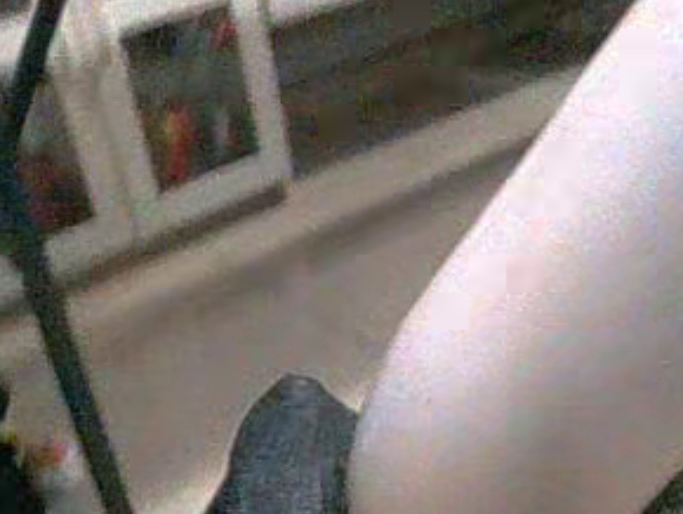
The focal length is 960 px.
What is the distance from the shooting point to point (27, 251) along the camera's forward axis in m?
0.74

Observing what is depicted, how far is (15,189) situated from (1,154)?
2.8cm

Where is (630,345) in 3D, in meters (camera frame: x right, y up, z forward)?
(0.018, -0.006, 0.060)

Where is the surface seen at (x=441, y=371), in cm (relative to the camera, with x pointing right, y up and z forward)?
(0.7, -0.8, 6.7)

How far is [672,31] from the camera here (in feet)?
0.20

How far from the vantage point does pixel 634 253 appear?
60mm

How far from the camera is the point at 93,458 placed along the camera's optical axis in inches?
31.85

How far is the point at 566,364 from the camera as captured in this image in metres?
0.06

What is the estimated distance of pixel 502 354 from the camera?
64mm

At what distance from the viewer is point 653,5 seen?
2.53 inches

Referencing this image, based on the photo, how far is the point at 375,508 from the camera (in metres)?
0.07

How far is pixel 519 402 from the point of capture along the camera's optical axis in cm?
6.3

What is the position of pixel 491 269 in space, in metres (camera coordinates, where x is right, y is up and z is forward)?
(0.010, -0.001, 0.066)
